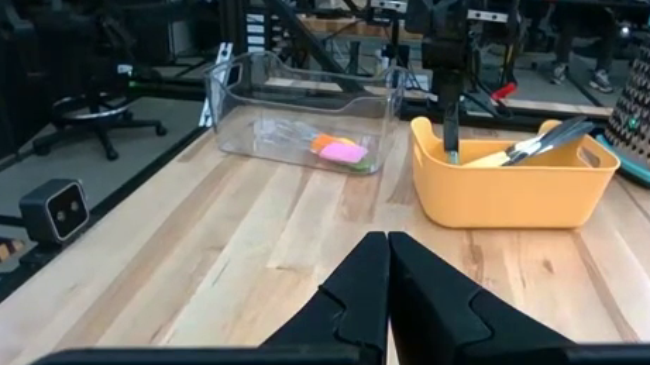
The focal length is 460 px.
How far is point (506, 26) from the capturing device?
1.878ft

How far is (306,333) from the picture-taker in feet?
0.203

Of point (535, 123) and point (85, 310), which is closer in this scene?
point (85, 310)

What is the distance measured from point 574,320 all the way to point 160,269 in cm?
34.7

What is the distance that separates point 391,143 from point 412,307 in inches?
22.31

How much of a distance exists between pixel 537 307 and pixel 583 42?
149.84 inches

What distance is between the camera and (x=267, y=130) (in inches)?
24.13

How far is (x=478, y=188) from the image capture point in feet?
1.458

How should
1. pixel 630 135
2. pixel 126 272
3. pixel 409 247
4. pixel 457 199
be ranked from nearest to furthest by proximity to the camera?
pixel 409 247
pixel 126 272
pixel 457 199
pixel 630 135

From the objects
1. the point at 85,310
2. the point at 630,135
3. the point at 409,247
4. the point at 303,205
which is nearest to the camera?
the point at 409,247

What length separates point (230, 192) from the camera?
0.531 metres

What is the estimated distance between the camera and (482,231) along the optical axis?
466mm

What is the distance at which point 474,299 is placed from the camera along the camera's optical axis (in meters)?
0.071

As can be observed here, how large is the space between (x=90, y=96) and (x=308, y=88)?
8.808 feet

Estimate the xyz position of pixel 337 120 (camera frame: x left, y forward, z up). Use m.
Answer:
(-0.017, 0.588, 0.079)

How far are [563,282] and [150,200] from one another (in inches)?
16.64

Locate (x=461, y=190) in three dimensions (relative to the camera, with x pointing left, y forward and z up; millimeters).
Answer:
(-135, 447, -8)

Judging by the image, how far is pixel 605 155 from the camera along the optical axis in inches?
18.43

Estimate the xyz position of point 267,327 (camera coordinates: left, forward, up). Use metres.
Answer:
(0.043, 0.347, -0.109)

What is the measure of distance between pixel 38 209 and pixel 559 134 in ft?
1.698

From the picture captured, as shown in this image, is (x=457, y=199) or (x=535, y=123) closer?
(x=457, y=199)

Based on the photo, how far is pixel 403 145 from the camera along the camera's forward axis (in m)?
0.665

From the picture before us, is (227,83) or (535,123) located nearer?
(227,83)
